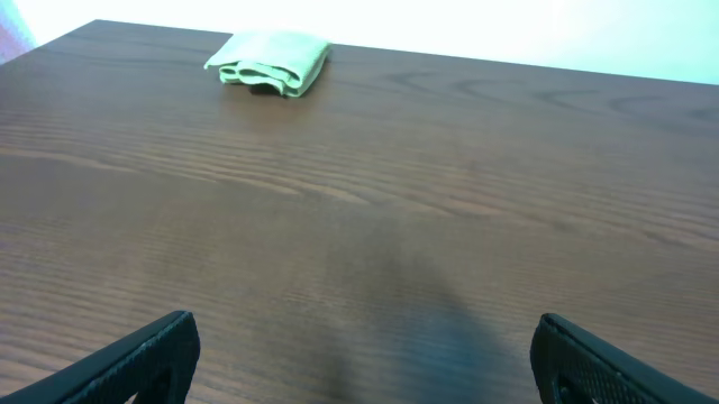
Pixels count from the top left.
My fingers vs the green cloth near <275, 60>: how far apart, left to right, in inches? Just about 4 in to the left.
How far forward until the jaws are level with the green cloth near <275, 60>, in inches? 15 in.
